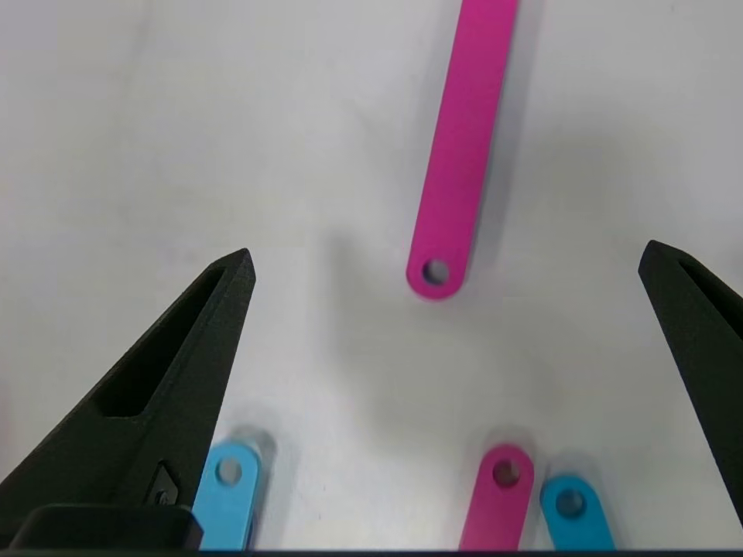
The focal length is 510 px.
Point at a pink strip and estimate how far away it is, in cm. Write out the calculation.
Position in the image: (474, 80)
Edges: (433, 141), (488, 152)
Size in pixels = √((488 - 433)² + (152 - 141)²) = 56 px
Physical size ≈ 1.9 cm
Distance from the camera = focal length · physical size / size in pixels = 510 · 1.9 / 56 = 17.3 cm
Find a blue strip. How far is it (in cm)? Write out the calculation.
Position in the image: (570, 501)
Edges: (547, 526), (602, 507)
Size in pixels = √((602 - 547)² + (526 - 507)²) = 58 px
Physical size ≈ 1.8 cm
Distance from the camera = focal length · physical size / size in pixels = 510 · 1.8 / 58 = 15.8 cm
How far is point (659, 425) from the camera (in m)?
0.17
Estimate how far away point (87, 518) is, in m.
0.06
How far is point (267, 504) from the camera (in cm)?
17.6
